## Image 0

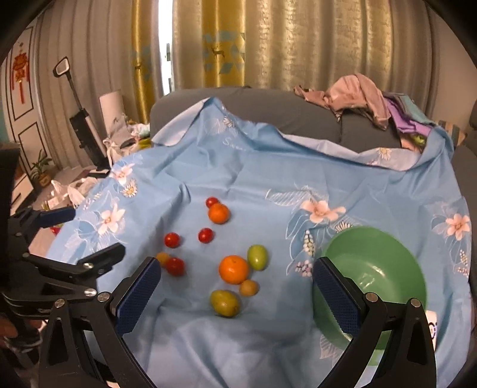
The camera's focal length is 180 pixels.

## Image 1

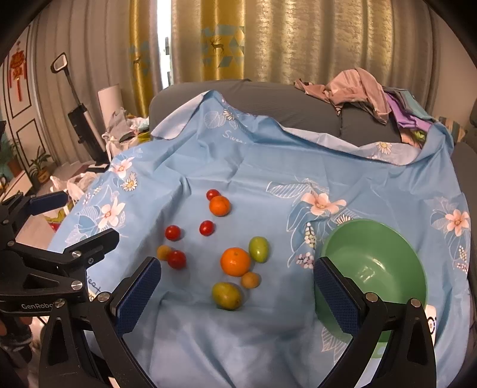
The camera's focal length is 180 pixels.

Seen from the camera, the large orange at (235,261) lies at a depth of 10.0 inches.
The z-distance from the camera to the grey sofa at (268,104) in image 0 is 22.5 inches.
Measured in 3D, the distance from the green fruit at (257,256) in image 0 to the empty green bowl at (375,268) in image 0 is 9.0 inches.
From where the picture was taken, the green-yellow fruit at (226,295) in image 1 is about 8.6 inches away.
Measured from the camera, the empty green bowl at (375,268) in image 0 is 10.0 inches away.
